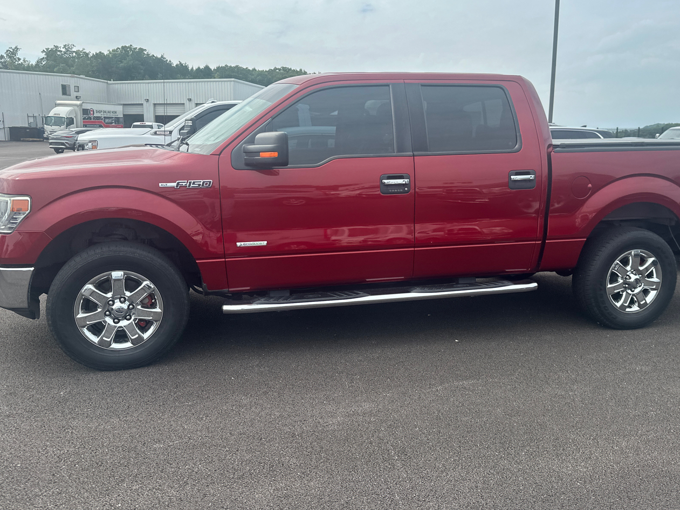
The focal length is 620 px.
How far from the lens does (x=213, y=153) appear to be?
174 inches

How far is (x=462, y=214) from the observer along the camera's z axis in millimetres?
4729

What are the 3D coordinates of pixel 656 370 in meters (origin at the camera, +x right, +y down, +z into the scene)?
(2.24, 0.82, 4.31)

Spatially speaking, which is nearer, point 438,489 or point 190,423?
point 438,489

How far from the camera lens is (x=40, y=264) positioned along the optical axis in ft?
14.2

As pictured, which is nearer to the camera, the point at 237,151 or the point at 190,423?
the point at 190,423

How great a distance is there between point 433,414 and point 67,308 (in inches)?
98.7

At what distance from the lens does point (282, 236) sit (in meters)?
4.48

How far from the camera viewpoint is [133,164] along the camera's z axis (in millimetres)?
4370

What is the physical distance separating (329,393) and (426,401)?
62cm

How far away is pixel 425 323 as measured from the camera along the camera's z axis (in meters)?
5.40

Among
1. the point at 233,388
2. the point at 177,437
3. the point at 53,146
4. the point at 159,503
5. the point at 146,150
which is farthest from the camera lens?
the point at 53,146

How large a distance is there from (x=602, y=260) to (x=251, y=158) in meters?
2.94

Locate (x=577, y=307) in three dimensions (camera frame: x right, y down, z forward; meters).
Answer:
(2.18, 0.48, 5.62)

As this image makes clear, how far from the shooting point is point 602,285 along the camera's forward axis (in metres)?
5.06

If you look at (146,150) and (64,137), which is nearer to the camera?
(146,150)

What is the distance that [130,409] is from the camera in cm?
381

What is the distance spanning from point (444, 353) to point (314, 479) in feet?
6.25

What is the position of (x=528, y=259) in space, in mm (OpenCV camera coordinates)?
(1541, 37, 5006)

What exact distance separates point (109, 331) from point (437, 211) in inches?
97.7

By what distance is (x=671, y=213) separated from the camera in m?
5.17

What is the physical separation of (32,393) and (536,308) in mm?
4232

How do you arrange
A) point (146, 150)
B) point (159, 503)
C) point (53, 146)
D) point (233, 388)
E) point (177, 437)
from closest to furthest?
point (159, 503) → point (177, 437) → point (233, 388) → point (146, 150) → point (53, 146)
